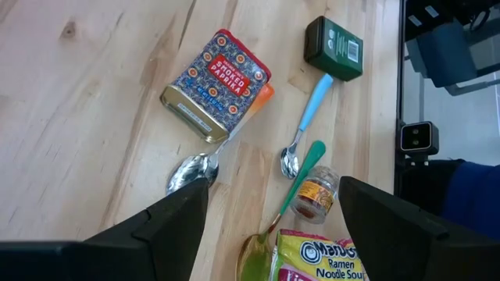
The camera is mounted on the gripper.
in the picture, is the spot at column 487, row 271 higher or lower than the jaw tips Lower.
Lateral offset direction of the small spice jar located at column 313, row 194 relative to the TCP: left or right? Right.
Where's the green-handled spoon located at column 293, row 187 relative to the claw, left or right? Right.
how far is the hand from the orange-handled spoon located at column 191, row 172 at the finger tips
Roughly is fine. About 14 centimeters.
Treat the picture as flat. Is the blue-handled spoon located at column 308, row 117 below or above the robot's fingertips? Above.
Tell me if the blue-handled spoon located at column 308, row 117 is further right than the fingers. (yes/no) Yes.
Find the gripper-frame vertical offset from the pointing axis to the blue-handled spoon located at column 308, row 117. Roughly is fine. Down: 2 centimeters.
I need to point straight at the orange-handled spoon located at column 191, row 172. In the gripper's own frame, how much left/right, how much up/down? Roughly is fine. Left: 7 centimeters; down: 5 centimeters.
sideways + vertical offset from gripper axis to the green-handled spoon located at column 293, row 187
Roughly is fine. Right: 4 centimeters; down: 9 centimeters.
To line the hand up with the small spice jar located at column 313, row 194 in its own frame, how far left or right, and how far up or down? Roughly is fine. Right: 5 centimeters; down: 8 centimeters.
